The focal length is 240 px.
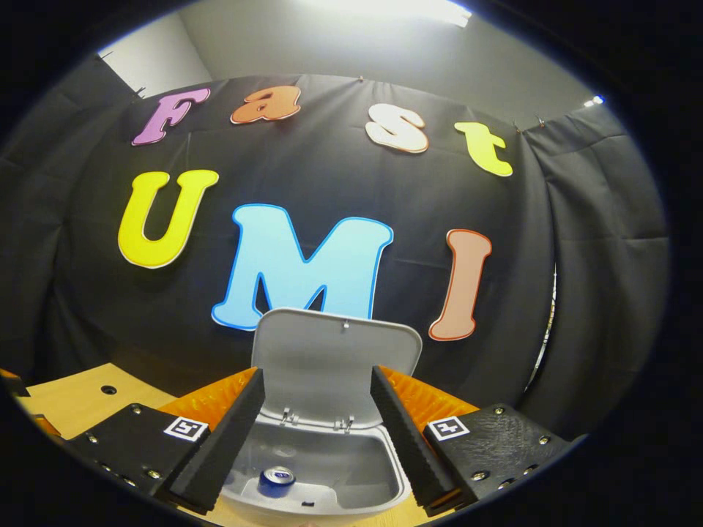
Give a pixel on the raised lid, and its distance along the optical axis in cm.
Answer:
(334, 363), 23.5 cm

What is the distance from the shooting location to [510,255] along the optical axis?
0.532 m

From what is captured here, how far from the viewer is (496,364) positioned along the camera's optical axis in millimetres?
507

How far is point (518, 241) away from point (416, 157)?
0.384 m

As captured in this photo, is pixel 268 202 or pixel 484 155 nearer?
pixel 268 202

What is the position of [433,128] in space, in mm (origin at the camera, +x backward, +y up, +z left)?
(-565, 461, -267)

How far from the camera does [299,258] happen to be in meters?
0.446

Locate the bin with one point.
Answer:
[392,476]

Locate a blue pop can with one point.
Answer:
[276, 481]

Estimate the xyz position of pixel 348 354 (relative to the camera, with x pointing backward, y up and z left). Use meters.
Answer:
(-0.236, -0.112, 0.001)

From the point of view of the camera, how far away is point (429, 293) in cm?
48.9

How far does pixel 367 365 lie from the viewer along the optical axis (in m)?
0.239

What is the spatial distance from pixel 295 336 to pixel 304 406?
117 mm

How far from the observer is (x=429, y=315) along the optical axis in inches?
19.23

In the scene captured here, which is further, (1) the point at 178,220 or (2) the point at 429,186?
(2) the point at 429,186

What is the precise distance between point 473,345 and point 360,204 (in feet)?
1.600

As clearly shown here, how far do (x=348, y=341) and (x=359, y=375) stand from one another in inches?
2.13

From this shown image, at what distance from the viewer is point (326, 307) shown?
438 millimetres

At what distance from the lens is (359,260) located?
46.0 cm

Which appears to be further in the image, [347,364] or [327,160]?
[327,160]
